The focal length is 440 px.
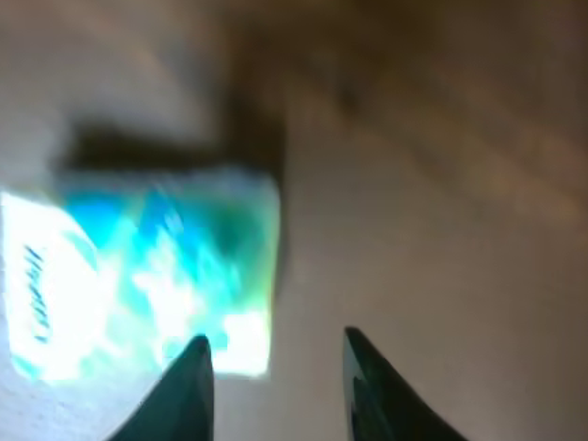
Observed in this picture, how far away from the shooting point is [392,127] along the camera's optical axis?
0.15 m

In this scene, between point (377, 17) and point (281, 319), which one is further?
point (281, 319)

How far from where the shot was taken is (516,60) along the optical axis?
5.88 inches

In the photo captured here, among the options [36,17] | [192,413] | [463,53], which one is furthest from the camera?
[463,53]

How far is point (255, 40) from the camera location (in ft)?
0.43

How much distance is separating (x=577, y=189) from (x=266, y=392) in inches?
5.53

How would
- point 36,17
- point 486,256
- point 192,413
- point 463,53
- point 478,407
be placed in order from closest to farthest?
point 192,413 < point 36,17 < point 463,53 < point 486,256 < point 478,407

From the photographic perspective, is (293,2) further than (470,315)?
No

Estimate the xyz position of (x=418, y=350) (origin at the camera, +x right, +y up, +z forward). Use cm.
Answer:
(4.9, -5.1, 18.0)

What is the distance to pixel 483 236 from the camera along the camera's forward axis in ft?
0.55

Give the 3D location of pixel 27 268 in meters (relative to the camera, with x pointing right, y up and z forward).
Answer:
(-0.067, -0.012, 0.107)

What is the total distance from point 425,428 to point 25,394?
0.15 meters

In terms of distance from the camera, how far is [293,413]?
17.7cm

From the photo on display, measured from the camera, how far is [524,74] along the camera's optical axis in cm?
15.2

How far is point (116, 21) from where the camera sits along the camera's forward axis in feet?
0.40

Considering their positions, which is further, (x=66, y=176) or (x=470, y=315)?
(x=470, y=315)

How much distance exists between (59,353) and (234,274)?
0.182 feet

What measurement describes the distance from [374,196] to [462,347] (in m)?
0.08

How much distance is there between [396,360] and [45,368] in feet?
0.41

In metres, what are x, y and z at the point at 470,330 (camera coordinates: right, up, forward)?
(0.070, -0.044, 0.181)

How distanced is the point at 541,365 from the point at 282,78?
0.16 metres

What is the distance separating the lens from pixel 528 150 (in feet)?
0.53

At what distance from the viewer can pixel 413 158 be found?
0.15 meters
